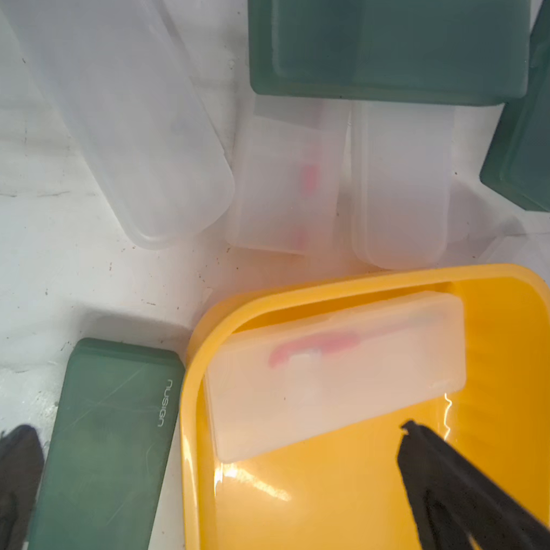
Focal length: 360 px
### Would nudging the camera rightward bring the dark green case at (122,381) closer to the middle of the view?
1: no
2: yes
1

### Suppose the image is cut down the middle and the two halves trade places. Would the part of the dark green case at (122,381) then sit in the right-hand half?
1: no
2: yes
2

